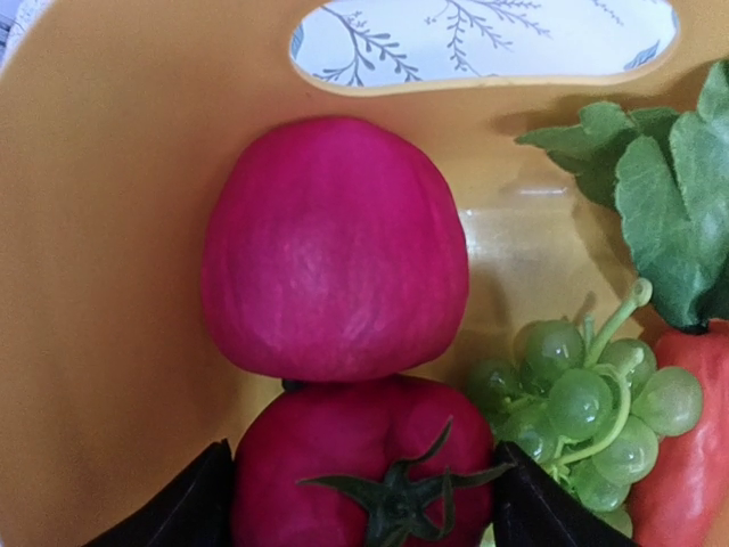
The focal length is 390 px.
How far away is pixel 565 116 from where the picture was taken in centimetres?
8.5

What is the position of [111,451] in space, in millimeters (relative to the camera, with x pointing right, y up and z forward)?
(-69, -50, 84)

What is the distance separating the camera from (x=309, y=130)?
0.087 metres

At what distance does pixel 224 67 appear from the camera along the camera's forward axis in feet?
0.231

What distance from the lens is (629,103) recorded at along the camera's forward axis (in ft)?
0.239

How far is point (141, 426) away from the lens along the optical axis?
0.311 ft

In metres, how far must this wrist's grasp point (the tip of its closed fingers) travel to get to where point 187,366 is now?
0.062

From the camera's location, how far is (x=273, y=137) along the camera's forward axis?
91 mm

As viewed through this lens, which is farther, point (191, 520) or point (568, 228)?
point (568, 228)

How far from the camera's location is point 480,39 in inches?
5.41

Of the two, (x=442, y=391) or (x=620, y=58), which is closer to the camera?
(x=442, y=391)

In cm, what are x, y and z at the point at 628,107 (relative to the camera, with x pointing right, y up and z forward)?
(6.6, 3.9, 7.4)

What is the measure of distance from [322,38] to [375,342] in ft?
0.466

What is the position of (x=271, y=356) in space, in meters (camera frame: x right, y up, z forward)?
(-0.019, -0.019, 0.080)

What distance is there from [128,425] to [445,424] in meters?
0.086

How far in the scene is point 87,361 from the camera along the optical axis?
7.8 cm

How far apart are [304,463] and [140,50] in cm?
8.9

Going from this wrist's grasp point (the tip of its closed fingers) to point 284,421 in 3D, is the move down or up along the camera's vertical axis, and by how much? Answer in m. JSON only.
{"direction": "up", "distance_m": 0.017}

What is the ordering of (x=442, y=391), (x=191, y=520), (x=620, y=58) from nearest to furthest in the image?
(x=191, y=520), (x=442, y=391), (x=620, y=58)

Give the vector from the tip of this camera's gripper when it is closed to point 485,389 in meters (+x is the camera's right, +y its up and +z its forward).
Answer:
(0.040, 0.013, 0.023)

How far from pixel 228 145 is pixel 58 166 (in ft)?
0.144

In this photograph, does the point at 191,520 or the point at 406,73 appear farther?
the point at 406,73

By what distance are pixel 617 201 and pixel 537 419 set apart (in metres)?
0.064

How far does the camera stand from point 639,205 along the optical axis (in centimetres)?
8.4

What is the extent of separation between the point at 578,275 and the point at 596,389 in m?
0.052

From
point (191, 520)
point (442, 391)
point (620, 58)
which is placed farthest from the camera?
point (620, 58)

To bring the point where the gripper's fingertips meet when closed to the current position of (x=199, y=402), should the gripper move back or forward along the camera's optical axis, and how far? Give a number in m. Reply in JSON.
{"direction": "forward", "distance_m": 0.025}
